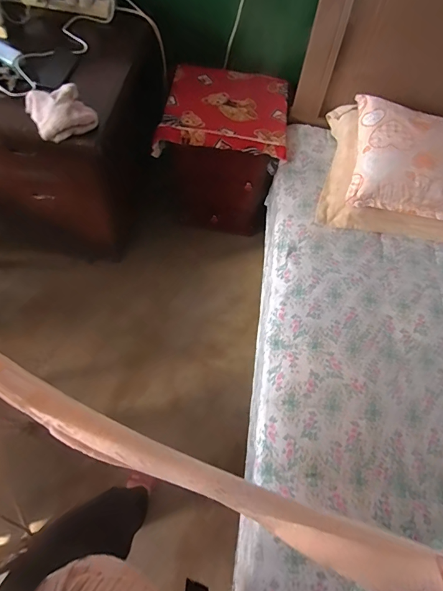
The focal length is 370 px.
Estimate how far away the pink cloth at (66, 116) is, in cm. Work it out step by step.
Opposite edges: (37, 132), (96, 112)
Actual size ≈ 15.0 cm
Apparent size = √((96 - 37)² + (132 - 112)²) = 62 px
Distance from the camera = focal length · actual size / apparent size = 370 · 15.0 / 62 = 89.5 cm
